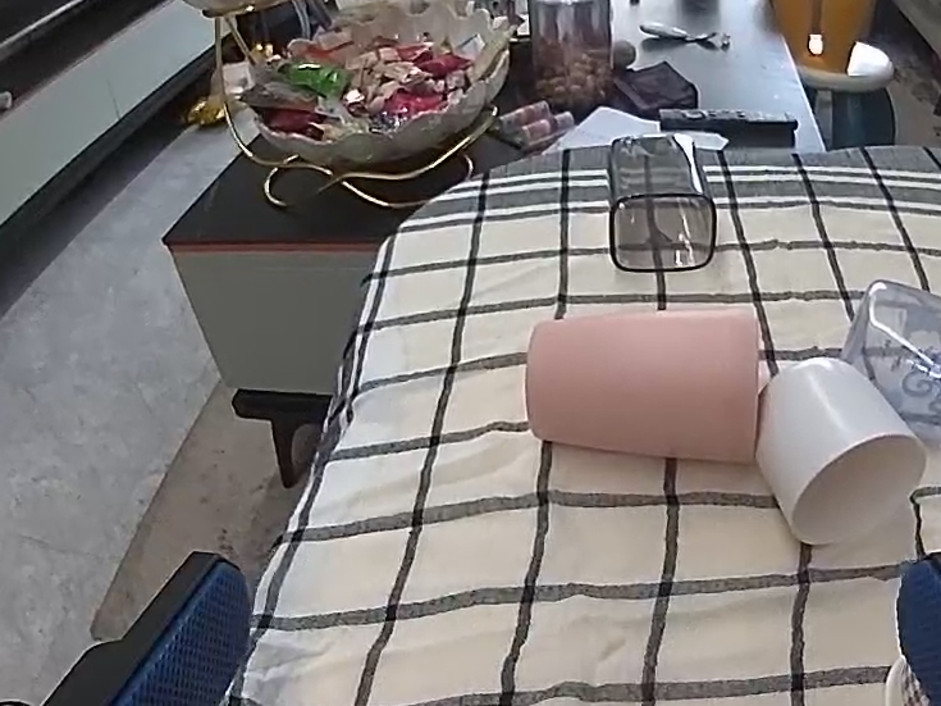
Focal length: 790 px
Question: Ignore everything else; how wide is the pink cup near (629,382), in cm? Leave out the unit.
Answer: 6.6

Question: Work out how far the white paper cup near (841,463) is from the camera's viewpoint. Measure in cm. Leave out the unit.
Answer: 30.2

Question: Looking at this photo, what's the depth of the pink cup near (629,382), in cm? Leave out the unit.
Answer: 34.8

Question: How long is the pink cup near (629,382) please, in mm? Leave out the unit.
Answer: 105

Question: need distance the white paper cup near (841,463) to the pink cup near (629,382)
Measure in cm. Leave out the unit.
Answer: 10.0

